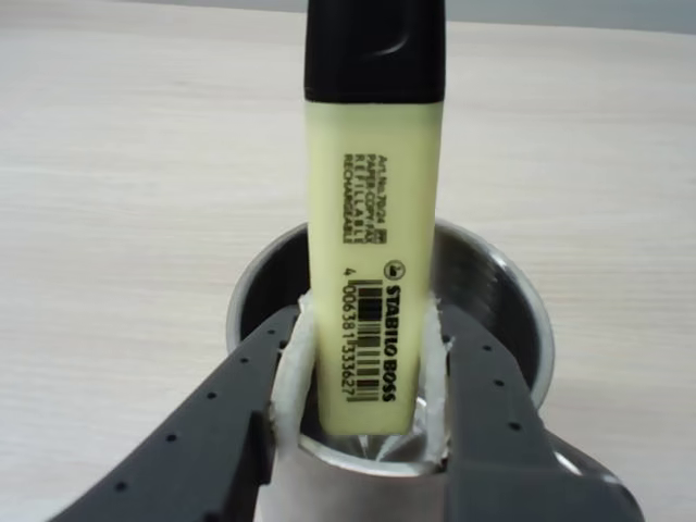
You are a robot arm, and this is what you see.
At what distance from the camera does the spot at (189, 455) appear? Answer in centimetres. Somewhere near 6.6 cm.
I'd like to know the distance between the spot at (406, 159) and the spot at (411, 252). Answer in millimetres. I get 24 mm.
